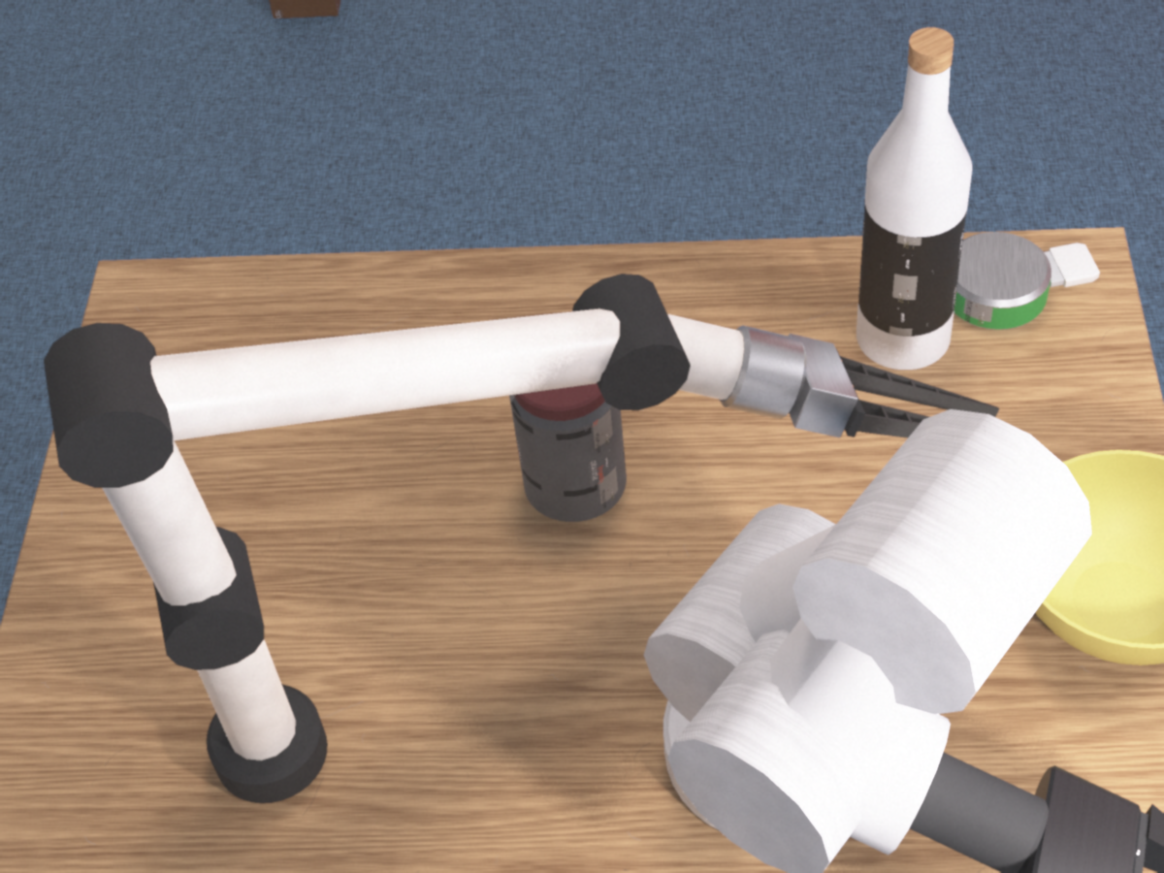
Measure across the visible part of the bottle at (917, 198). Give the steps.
Physical span ≈ 7.5 cm
Edges: (865, 194), (967, 202)
Span in pixels = √((967 − 865)² + (202 − 194)²) = 102 px
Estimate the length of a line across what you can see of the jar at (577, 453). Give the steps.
Physical span ≈ 7.7 cm
Edges: (520, 461), (623, 447)
Span in pixels = √((623 − 520)² + (461 − 447)²) = 104 px
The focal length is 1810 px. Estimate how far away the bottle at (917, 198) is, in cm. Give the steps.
Depth = focal length × physical span ÷ span in pixels = 1810 × 7.5 ÷ 102 = 133.1 cm
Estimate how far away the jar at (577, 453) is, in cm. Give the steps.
Depth = focal length × physical span ÷ span in pixels = 1810 × 7.7 ÷ 104 = 134.0 cm
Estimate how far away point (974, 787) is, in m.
1.014
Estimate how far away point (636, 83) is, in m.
2.670
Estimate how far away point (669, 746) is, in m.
1.221
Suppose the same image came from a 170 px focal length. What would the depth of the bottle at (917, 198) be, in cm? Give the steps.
Depth = focal length × physical span ÷ span in pixels = 170 × 7.5 ÷ 102 = 12.5 cm
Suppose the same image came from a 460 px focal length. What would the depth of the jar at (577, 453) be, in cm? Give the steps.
Depth = focal length × physical span ÷ span in pixels = 460 × 7.7 ÷ 104 = 34.1 cm
